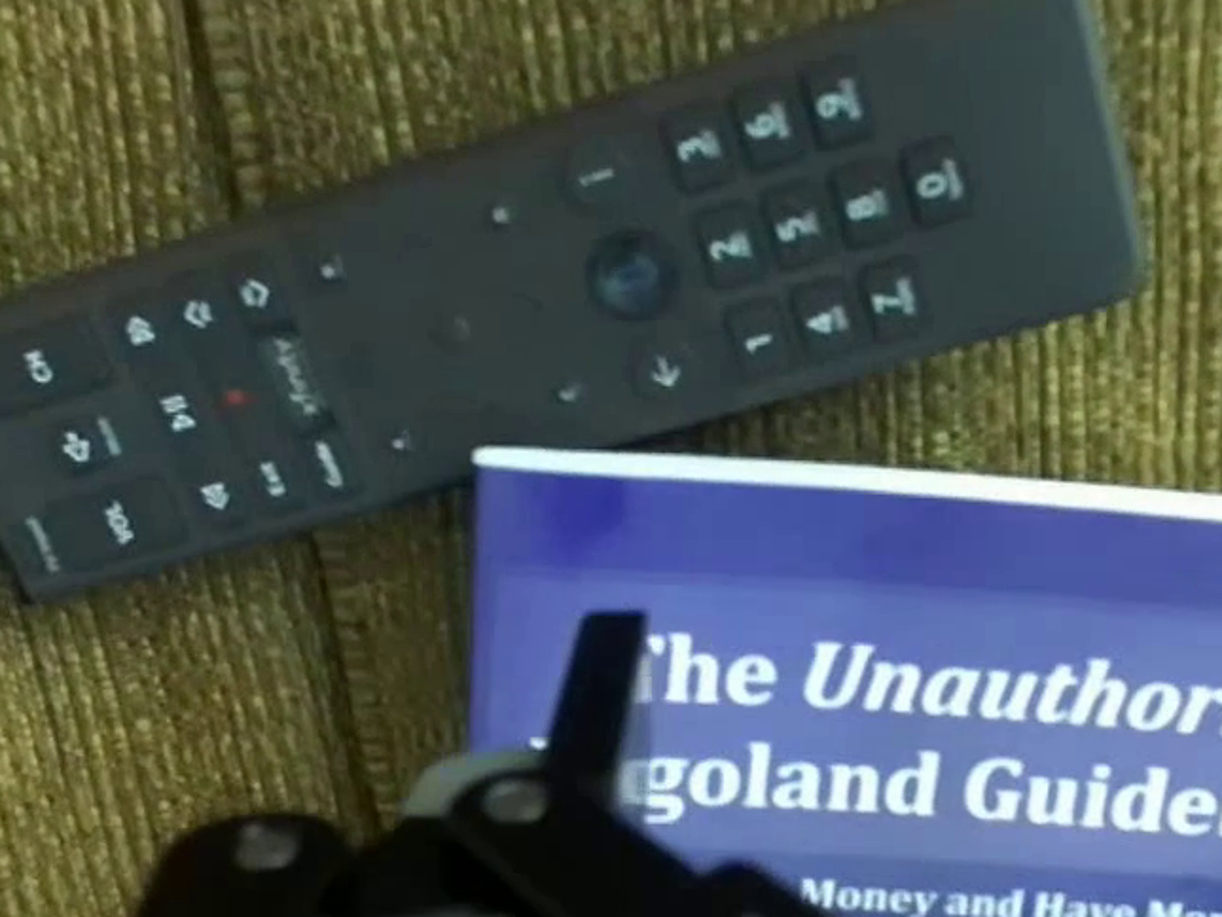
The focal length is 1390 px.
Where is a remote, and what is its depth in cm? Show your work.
Pixel: (830, 209)
Edges: (483, 142), (573, 445)
Span in the image = sqrt((573 - 483)^2 + (445 - 142)^2) = 316 px
Real span: about 4.3 cm
Distance = focal length * real span / span in the image = 1390 * 4.3 / 316 = 18.9 cm
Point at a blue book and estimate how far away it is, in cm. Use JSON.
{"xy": [1024, 692], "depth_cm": 20.8}
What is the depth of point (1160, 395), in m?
0.208
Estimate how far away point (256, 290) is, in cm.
19.2
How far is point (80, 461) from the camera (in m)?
0.203
